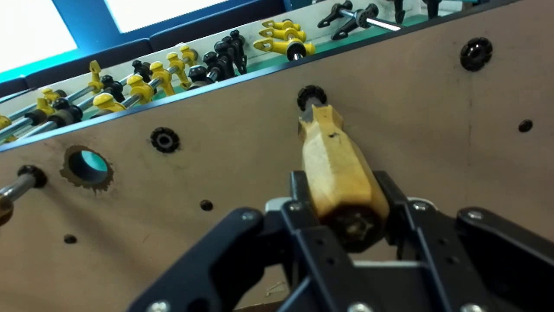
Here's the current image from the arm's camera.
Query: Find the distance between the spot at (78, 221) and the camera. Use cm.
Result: 35.1 cm
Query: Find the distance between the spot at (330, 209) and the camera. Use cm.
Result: 13.4 cm
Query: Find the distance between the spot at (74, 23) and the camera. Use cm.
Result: 309.5 cm
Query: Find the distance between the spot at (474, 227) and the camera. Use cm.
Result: 11.4 cm
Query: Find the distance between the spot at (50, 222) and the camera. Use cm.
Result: 34.9 cm
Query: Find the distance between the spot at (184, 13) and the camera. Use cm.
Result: 320.3 cm
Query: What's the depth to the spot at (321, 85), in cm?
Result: 29.0 cm
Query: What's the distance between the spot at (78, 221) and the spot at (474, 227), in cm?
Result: 37.8 cm
